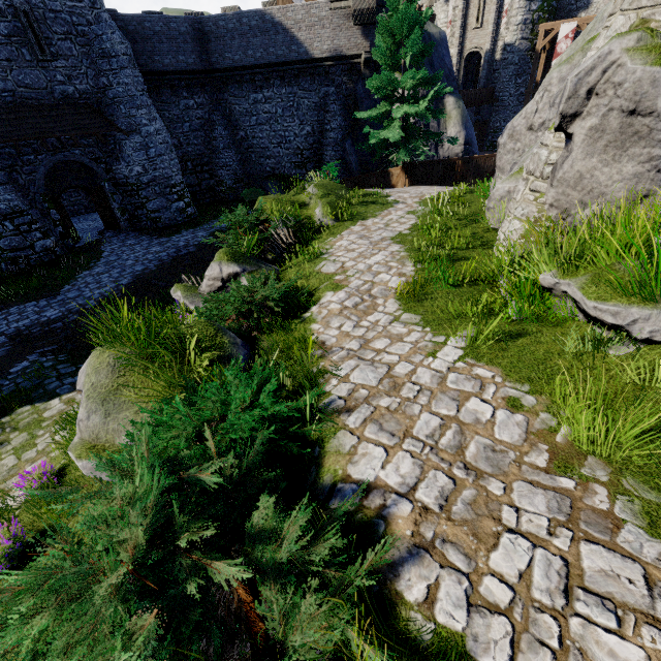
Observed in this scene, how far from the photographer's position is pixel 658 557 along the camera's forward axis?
2229 millimetres

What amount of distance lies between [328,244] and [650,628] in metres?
8.57

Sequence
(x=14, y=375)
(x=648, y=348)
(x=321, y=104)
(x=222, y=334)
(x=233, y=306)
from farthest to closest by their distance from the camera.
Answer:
(x=321, y=104) → (x=14, y=375) → (x=233, y=306) → (x=222, y=334) → (x=648, y=348)

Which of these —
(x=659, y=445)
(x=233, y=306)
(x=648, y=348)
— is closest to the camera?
(x=659, y=445)

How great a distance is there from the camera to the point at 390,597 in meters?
2.19

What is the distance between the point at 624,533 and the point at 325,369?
3.27 meters

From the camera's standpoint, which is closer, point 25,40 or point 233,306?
point 233,306

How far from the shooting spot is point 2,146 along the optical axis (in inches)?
597

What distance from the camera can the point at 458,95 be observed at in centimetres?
2227

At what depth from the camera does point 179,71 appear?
68.6 ft

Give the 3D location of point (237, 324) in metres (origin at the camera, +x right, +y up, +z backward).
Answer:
(-1.69, 0.10, -5.98)

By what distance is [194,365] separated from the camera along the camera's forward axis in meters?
4.84

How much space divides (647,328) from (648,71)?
322cm

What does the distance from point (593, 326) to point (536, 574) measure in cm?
331

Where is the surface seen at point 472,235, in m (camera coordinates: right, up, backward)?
(3.66, 2.44, -8.52)

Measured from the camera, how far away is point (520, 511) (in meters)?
2.61

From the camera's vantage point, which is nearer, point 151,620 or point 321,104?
point 151,620

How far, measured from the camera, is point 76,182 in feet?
60.6

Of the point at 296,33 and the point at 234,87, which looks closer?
the point at 296,33

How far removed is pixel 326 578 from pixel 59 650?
1.43 m

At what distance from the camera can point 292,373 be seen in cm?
457

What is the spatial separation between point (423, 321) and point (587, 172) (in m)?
3.38

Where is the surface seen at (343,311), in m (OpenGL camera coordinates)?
(0.23, 0.35, -5.98)
